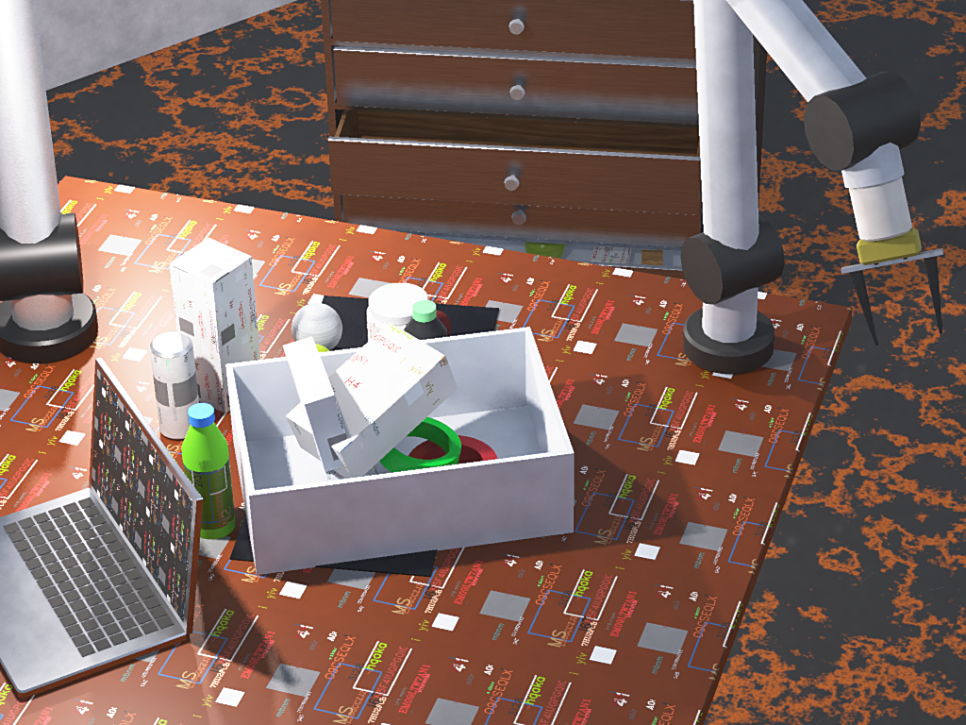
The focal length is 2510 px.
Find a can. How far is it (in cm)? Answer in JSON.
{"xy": [174, 382], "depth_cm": 309.4}
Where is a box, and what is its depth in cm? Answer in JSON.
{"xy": [380, 398], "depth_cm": 295.1}
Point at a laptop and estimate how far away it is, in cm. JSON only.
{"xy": [101, 557], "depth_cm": 295.1}
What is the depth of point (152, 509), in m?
2.87
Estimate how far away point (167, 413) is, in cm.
312.4
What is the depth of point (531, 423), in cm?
316.0
